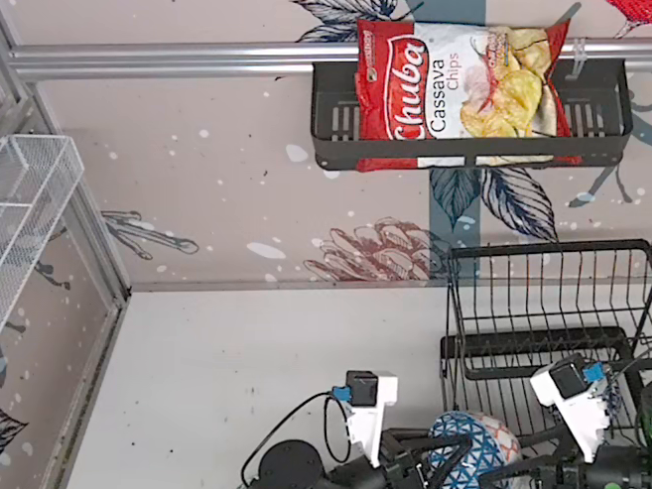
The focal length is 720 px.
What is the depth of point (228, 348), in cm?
115.5
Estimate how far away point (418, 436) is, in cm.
75.7
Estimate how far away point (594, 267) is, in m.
0.923
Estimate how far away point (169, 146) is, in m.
1.077
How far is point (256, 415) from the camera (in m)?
1.076
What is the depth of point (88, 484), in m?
1.006
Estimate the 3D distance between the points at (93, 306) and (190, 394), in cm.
29.2
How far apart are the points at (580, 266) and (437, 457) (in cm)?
32.7
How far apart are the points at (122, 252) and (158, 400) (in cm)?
29.3
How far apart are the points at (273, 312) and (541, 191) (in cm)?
50.1
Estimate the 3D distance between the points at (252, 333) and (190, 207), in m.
0.227
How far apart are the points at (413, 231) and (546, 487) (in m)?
0.661
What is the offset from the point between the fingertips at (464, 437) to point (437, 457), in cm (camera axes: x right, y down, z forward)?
-2.9, 2.2, 0.6
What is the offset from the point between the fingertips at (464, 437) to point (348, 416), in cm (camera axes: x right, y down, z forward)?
-11.7, -2.8, -5.3
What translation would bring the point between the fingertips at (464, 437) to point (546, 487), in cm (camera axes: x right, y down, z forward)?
6.5, 2.7, -12.6
